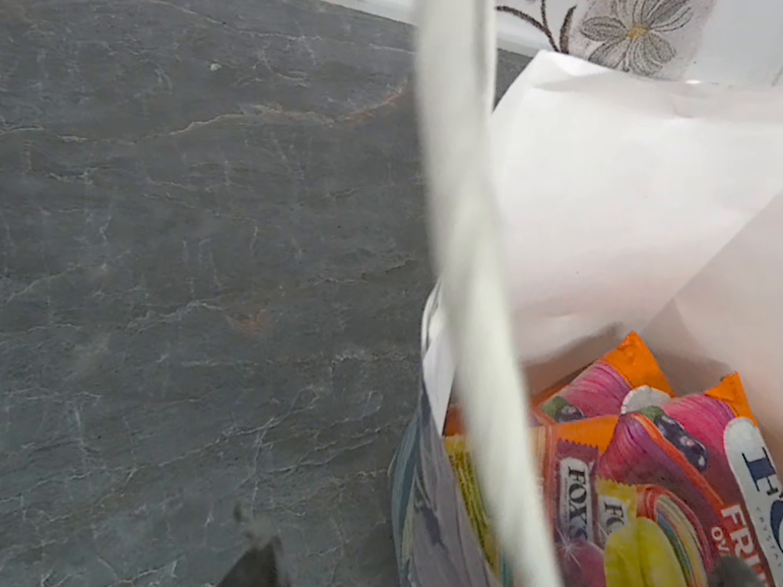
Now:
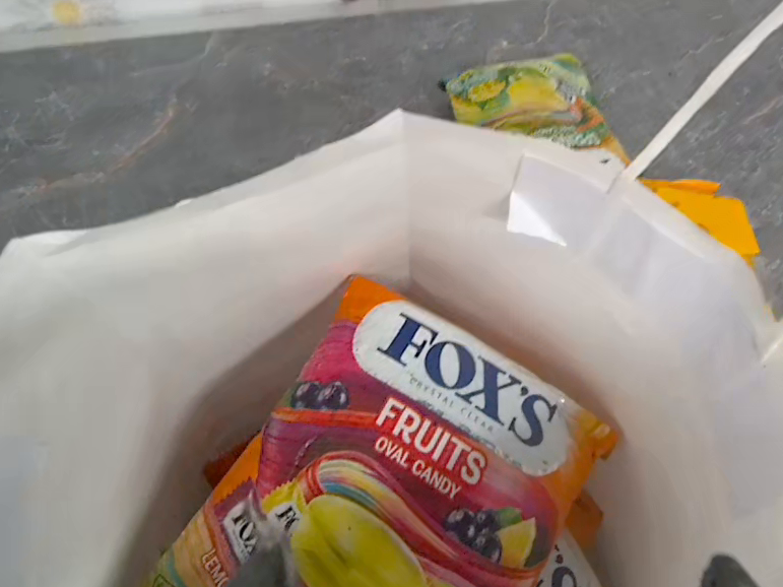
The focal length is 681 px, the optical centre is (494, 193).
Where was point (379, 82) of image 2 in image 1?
hidden
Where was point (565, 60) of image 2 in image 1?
hidden
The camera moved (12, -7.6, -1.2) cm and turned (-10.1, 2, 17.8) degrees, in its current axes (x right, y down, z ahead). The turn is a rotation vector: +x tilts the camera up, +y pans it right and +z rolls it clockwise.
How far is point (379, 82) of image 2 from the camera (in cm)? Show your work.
In image 1: hidden, so can't triangulate
Depth ≈ 56.1 cm
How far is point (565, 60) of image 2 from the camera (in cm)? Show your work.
In image 1: hidden, so can't triangulate
Depth ≈ 58.9 cm
